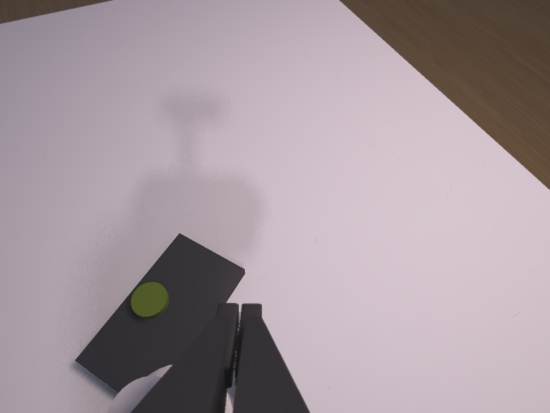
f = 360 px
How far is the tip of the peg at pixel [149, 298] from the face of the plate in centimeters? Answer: 0.7
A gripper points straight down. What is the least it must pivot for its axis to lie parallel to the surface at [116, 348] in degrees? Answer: 90
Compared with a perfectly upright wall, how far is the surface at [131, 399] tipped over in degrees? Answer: 90
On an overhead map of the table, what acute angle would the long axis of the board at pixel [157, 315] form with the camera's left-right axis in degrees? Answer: 60
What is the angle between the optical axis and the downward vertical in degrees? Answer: 33
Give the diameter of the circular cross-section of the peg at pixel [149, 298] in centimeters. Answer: 3.1
